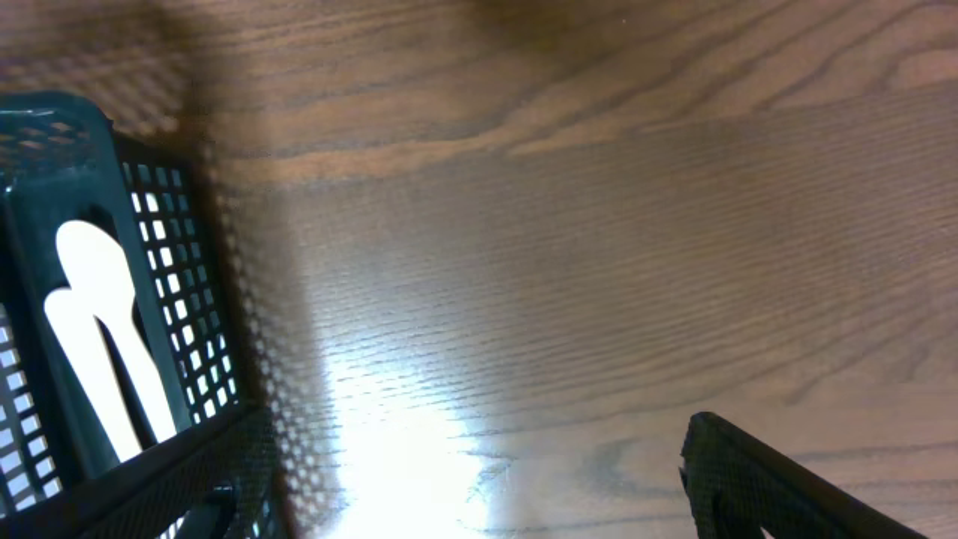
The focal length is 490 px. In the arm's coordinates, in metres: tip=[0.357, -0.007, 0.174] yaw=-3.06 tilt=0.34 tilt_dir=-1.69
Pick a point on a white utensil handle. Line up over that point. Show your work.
White utensil handle: at (71, 319)
Going straight down, the gripper lands at: (453, 296)
Gap right in the picture ≈ -0.203 m
Gap up in the picture ≈ -0.009 m
Picture right, in the arm's axes = (cos(yaw), sin(yaw)) = (cos(-3.06), sin(-3.06)) = (-0.997, -0.082)
Picture up, in the arm's axes = (-sin(yaw), cos(yaw)) = (0.082, -0.997)
Move = gap right × picture right + gap up × picture up = -0.203 × (-0.997, -0.082) + (-0.009) × (0.082, -0.997) = (0.202, 0.026) m
Goal = tip + move = (0.357, -0.007) + (0.202, 0.026) = (0.559, 0.019) m
Distance to move = √(0.202² + 0.026²) = 0.204 m
Lined up before the move (within 0.02 m)? 0.204 ≥ 0.02, so no
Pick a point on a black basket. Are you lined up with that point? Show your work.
Black basket: at (81, 174)
Going straight down, the gripper lands at: (453, 296)
Gap right in the picture ≈ -0.195 m
Gap up in the picture ≈ 0.067 m
Picture right, in the arm's axes = (cos(yaw), sin(yaw)) = (cos(-3.06), sin(-3.06)) = (-0.997, -0.082)
Picture up, in the arm's axes = (-sin(yaw), cos(yaw)) = (0.082, -0.997)
Move = gap right × picture right + gap up × picture up = -0.195 × (-0.997, -0.082) + 0.067 × (0.082, -0.997) = (0.200, -0.051) m
Goal = tip + move = (0.357, -0.007) + (0.200, -0.051) = (0.557, -0.058) m
Distance to move = √(0.200² + (-0.051)²) = 0.206 m
Lined up (within 0.02 m)? 0.206 ≥ 0.02, so no
